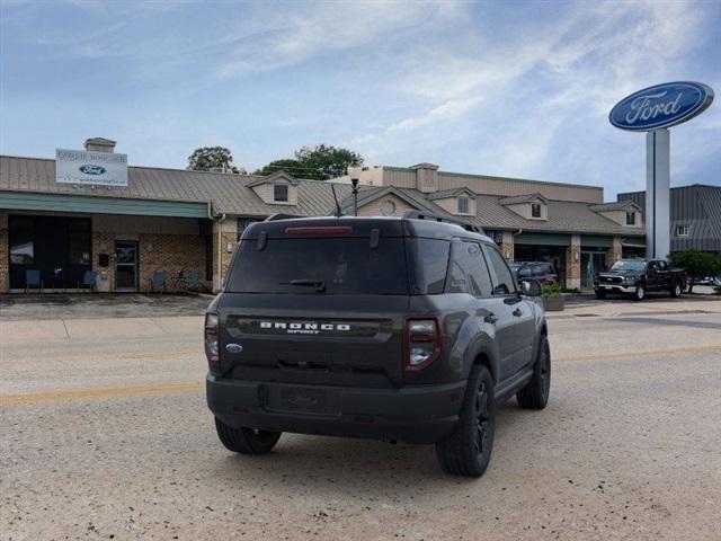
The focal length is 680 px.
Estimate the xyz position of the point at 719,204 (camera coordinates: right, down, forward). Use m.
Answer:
(32.56, -5.98, 61.78)

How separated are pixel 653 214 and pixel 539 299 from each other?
33796 mm

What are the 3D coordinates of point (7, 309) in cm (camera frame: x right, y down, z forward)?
(-1065, 117, 2053)

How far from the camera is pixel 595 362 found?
10.6 metres

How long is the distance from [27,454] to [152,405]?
187 cm

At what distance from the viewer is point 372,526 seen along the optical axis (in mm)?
4047

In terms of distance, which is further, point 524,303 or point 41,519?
point 524,303

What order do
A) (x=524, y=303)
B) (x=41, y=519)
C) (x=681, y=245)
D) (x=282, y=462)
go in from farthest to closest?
(x=681, y=245) → (x=524, y=303) → (x=282, y=462) → (x=41, y=519)

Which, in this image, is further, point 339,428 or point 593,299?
point 593,299

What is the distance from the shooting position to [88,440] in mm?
5777

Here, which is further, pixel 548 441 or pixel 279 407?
pixel 548 441

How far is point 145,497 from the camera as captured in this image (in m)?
4.45

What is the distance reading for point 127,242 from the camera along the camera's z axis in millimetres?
30578

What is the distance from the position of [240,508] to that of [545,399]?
13.4 ft

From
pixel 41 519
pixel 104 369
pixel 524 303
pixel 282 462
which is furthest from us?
pixel 104 369

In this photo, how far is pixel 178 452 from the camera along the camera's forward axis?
5449mm

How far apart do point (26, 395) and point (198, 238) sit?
24.9 m

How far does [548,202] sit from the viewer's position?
43469 millimetres

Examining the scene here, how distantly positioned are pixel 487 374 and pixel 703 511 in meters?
1.63

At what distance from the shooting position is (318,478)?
491cm

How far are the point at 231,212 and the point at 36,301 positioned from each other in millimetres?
8514

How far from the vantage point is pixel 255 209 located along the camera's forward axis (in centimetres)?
2998

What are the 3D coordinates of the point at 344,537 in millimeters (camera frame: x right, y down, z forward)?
(-93, 1522, 3891)
